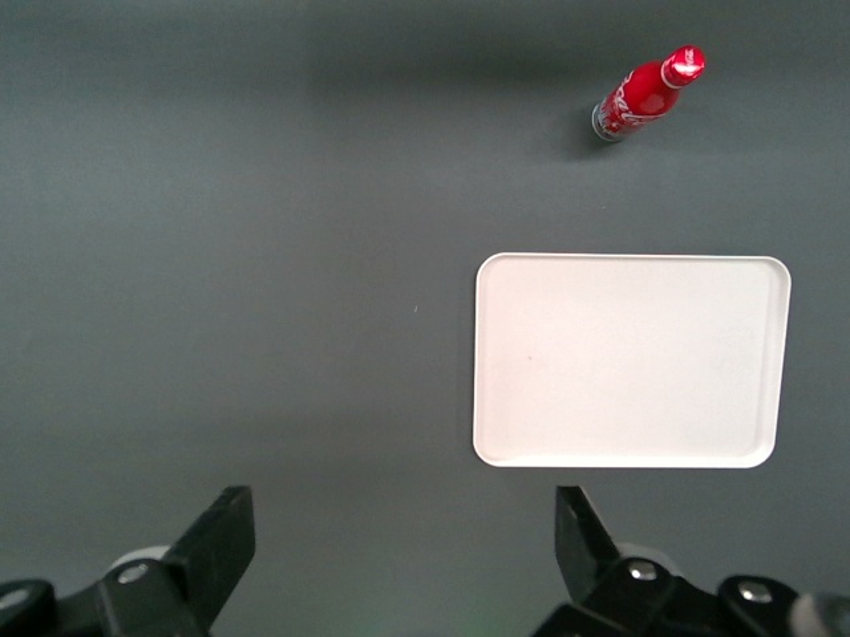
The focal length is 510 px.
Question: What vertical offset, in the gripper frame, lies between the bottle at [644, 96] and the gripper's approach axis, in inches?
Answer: That's 8.5 inches up, gripper frame.

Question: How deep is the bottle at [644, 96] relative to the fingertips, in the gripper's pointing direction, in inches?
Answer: 13.3 inches or so.

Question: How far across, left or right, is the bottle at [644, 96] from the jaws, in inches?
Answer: 7.9 inches right, roughly.

